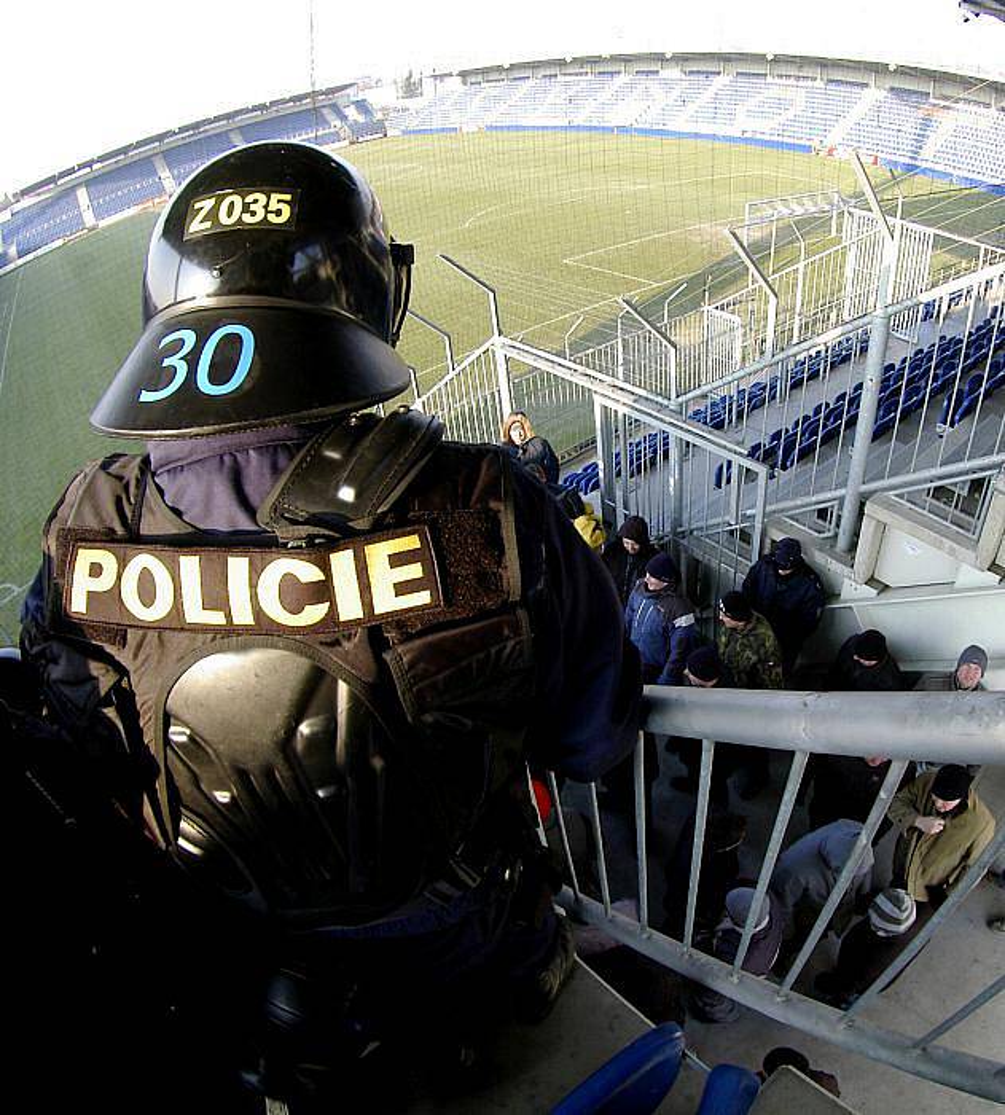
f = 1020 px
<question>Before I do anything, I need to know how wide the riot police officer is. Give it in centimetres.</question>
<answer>52.5</answer>
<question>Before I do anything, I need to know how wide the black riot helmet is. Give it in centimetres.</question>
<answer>28.3</answer>
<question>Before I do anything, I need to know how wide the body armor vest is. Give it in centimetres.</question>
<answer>49.1</answer>
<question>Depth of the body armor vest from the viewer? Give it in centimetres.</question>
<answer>90.7</answer>
